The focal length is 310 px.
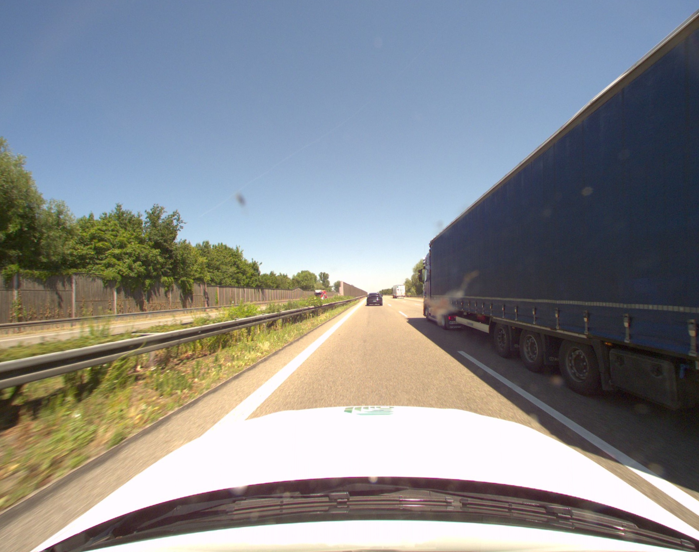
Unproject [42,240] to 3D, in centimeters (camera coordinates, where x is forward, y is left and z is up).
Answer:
(2485, 2328, 262)

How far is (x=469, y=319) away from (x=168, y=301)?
123ft

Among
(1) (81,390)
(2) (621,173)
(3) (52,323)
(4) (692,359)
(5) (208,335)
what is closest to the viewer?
(4) (692,359)

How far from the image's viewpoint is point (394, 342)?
30.4 feet

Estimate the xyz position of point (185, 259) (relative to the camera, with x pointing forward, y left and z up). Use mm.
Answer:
(39563, 20322, 1972)

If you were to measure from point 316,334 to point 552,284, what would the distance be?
829 centimetres

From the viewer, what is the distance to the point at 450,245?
36.7 feet

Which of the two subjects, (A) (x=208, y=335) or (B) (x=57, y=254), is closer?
(A) (x=208, y=335)

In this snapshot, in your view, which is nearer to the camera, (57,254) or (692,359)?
(692,359)

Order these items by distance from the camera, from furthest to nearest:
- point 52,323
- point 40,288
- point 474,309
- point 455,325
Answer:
point 40,288 → point 52,323 → point 455,325 → point 474,309

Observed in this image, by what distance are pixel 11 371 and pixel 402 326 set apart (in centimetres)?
1224

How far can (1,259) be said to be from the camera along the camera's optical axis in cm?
2347

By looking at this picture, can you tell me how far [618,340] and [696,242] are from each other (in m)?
1.41

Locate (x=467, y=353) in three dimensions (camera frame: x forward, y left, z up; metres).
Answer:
(7.37, -2.92, -1.90)

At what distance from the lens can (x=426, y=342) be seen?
9147mm

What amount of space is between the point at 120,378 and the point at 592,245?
7.20 meters

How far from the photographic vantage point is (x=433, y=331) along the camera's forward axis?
1195cm

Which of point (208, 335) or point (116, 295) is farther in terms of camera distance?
point (116, 295)

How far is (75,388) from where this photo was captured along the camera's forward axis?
15.2 feet

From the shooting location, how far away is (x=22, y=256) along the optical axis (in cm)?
2308

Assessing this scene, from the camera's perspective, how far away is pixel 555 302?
4.78 metres

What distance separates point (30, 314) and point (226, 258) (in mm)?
32891

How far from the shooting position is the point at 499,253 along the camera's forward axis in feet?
22.8
